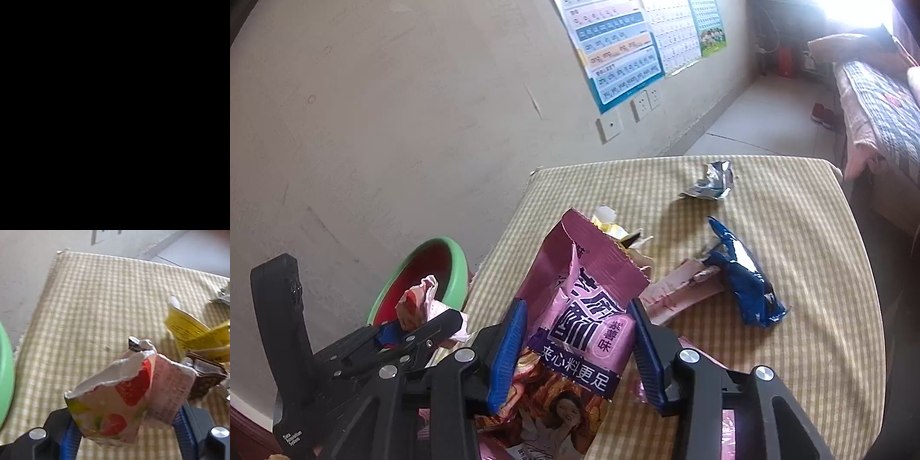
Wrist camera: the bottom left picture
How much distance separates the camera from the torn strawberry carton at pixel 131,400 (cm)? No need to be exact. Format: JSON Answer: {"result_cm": 9}
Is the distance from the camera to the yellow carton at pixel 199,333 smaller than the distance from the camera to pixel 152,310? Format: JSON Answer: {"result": true}
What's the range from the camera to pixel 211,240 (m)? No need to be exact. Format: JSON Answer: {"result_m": 1.74}
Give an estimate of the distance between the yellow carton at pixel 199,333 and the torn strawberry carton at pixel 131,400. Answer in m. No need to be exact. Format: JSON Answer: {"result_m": 0.20}
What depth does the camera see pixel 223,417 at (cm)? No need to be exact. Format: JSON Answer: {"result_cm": 23}
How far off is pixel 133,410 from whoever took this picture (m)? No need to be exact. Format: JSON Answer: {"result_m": 0.09}
